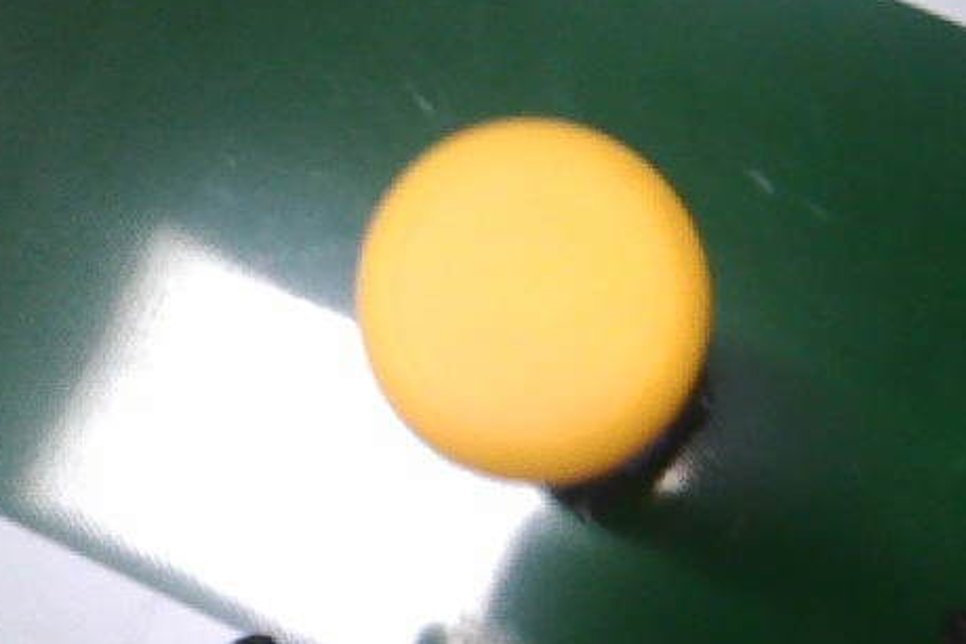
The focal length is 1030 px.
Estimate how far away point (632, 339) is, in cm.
9.5
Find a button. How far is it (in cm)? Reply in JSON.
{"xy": [535, 289], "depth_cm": 9.6}
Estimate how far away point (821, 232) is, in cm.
18.5
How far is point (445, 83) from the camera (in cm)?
19.1
